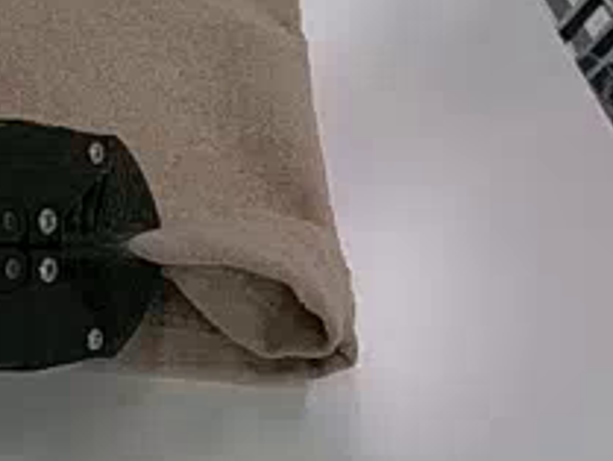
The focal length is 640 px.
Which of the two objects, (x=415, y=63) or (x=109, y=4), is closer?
(x=109, y=4)

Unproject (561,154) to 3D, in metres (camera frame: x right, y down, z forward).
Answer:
(0.200, -0.060, 0.481)

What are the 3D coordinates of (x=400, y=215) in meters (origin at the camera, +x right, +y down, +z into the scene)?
(0.050, -0.008, 0.331)

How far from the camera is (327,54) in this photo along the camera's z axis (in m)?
0.396

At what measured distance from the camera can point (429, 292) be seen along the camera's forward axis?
0.304 meters

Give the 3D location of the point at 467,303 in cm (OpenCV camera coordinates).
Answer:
(8.1, 3.7, 31.2)

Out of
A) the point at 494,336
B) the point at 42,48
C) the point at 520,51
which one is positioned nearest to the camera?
the point at 42,48

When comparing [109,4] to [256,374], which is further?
[109,4]

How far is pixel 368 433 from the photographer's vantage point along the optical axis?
237mm

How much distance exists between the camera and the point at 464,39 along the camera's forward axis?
525 millimetres

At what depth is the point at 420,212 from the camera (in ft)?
1.120

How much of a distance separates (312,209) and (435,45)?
0.873 ft

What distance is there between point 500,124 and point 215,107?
9.72 inches

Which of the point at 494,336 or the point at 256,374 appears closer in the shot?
the point at 256,374

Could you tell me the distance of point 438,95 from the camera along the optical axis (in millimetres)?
439

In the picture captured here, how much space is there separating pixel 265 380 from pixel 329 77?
8.32 inches

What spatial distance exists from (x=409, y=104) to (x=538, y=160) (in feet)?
0.376

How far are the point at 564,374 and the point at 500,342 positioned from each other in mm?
43

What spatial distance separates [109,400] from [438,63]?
36.0 cm

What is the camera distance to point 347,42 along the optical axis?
0.420 m

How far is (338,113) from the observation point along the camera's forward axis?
1.188ft

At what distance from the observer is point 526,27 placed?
62.7 cm

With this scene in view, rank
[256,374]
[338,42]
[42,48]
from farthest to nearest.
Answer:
[338,42] > [42,48] > [256,374]
